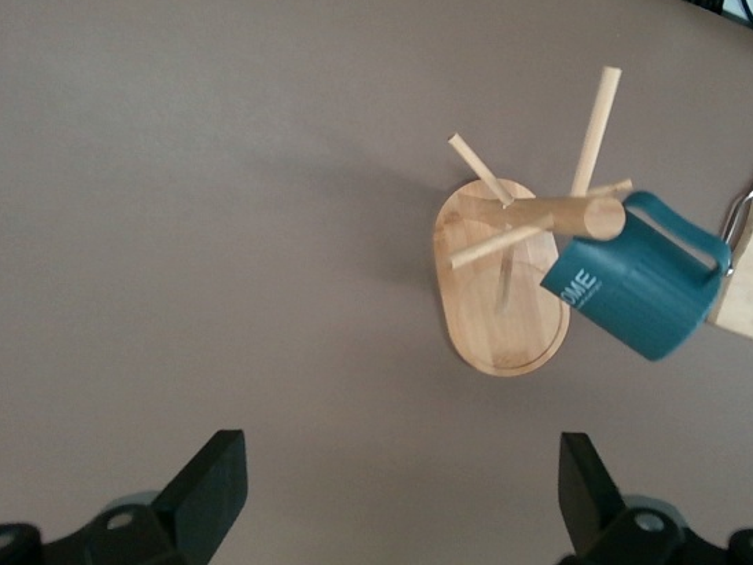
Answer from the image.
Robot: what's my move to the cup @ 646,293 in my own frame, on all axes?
right: 14.5 cm; up: 2.7 cm; forward: 17.8 cm
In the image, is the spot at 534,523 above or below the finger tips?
below
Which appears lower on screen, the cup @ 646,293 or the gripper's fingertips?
the gripper's fingertips
